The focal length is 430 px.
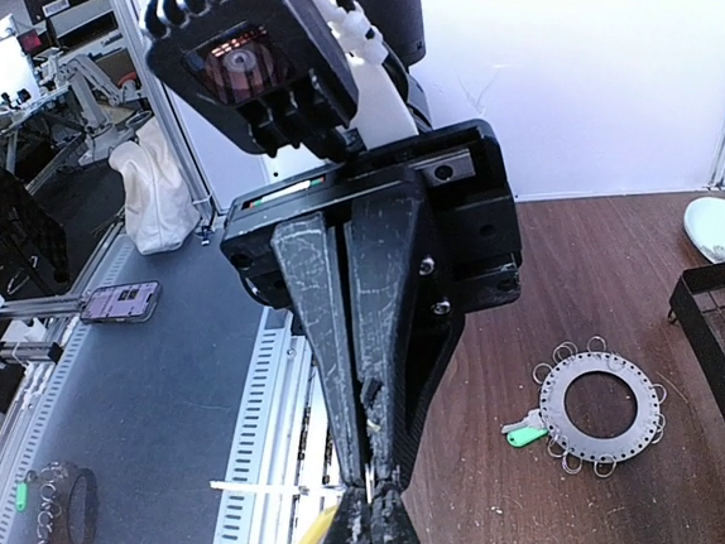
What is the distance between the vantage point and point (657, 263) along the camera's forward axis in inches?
20.38

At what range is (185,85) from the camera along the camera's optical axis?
0.281 feet

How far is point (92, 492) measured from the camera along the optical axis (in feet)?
1.35

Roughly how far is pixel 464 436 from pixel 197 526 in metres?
0.30

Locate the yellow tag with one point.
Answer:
(315, 542)

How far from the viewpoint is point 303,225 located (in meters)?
0.12

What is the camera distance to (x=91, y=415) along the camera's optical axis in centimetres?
49.6

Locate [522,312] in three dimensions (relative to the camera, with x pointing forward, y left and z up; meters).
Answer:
(0.508, -0.199, -0.050)

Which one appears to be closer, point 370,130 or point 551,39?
point 370,130

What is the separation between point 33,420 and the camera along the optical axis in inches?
19.70

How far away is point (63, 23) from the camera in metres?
3.27

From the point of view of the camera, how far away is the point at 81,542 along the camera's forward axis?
36.3 centimetres

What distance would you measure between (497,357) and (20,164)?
398.6 cm

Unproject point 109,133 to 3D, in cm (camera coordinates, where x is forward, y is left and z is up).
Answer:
(109.8, 76.7, 42.3)

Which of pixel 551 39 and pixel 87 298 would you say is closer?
pixel 551 39

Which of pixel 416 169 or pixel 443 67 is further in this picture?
pixel 443 67

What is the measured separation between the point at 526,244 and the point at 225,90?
571mm

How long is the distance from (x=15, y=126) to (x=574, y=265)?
148.38 inches
